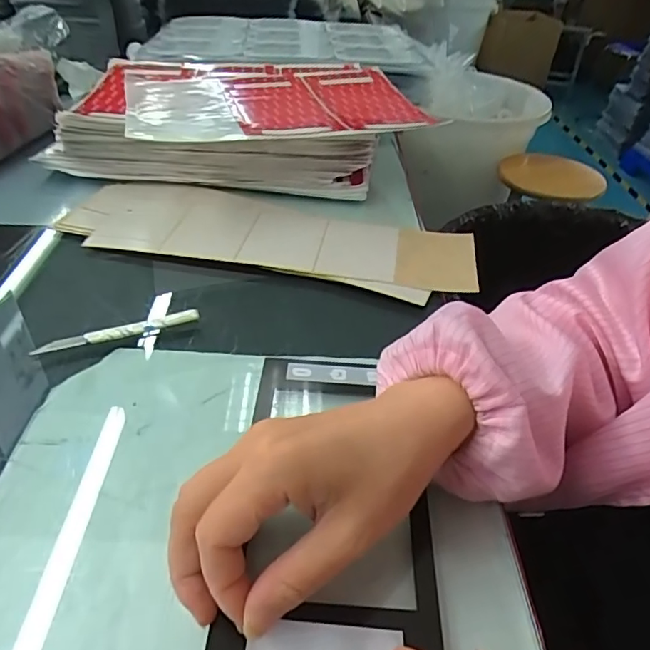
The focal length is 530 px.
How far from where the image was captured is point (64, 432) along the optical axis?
310mm

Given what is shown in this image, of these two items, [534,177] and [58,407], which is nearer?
[58,407]

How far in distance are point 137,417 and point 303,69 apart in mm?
541

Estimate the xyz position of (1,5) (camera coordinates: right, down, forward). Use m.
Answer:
(-0.474, -0.469, 0.775)

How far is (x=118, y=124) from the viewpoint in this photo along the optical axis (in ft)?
1.646

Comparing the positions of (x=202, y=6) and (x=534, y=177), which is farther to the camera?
(x=534, y=177)

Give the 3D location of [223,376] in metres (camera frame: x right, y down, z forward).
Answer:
(-0.067, 0.034, 0.349)

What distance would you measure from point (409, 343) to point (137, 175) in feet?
1.282

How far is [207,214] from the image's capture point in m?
0.506

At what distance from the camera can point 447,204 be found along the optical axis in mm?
1672

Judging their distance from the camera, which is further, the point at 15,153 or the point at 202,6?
the point at 202,6

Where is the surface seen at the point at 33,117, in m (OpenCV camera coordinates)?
(-0.340, -0.242, 0.616)

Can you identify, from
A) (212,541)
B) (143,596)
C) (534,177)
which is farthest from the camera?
(534,177)

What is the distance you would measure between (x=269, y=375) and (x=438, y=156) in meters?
1.341

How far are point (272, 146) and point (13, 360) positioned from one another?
1.000m

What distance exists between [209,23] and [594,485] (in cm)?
94.0

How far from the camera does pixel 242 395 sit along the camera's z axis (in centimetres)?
33.7

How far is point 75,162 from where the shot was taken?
53.5cm

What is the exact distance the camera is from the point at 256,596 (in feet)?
0.701

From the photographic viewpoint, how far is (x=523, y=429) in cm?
24.2

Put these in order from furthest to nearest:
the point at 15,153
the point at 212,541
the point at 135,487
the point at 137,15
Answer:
1. the point at 137,15
2. the point at 15,153
3. the point at 135,487
4. the point at 212,541

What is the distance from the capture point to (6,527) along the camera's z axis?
0.266 metres

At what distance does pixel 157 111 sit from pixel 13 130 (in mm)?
179
